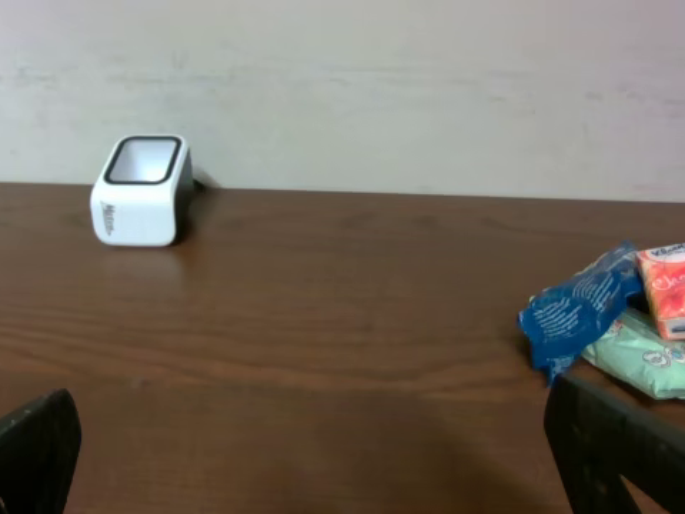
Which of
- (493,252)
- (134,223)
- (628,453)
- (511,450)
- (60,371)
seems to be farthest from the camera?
(493,252)

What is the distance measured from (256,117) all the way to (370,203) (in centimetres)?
17.5

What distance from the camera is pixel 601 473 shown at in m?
0.086

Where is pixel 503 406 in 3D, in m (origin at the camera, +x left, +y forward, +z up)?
(-0.106, 0.319, -0.100)

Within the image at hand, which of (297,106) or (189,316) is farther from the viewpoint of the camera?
(297,106)

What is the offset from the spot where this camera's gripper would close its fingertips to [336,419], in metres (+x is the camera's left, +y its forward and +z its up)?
(-0.004, 0.206, -0.070)

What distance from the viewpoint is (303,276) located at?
440mm

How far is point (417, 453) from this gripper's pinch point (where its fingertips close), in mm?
213

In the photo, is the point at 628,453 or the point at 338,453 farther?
the point at 338,453

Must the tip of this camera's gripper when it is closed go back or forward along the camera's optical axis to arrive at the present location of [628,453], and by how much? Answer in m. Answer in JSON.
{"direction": "back", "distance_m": 0.018}

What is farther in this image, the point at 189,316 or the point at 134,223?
the point at 134,223

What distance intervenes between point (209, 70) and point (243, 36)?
0.185 ft

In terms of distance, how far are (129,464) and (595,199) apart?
606 millimetres

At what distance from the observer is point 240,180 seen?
597 mm

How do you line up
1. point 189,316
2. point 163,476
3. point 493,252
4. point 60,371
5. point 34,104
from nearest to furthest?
point 163,476 < point 60,371 < point 189,316 < point 493,252 < point 34,104

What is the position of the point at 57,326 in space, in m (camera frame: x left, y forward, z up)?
(0.234, 0.360, -0.057)

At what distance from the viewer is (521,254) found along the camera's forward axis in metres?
0.493

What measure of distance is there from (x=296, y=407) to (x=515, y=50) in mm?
453

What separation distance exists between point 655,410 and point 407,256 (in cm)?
23.4

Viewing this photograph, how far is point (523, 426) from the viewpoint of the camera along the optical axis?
305 millimetres

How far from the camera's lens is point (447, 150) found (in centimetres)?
58.2

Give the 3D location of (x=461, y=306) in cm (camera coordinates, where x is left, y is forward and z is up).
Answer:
(-10.2, 41.3, -4.3)

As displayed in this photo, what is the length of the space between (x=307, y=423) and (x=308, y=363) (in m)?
0.054

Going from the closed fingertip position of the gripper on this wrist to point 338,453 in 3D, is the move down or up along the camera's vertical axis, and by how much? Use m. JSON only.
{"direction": "down", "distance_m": 0.084}

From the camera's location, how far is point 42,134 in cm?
56.6

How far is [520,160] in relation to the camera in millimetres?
591

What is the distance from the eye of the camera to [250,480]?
260 millimetres
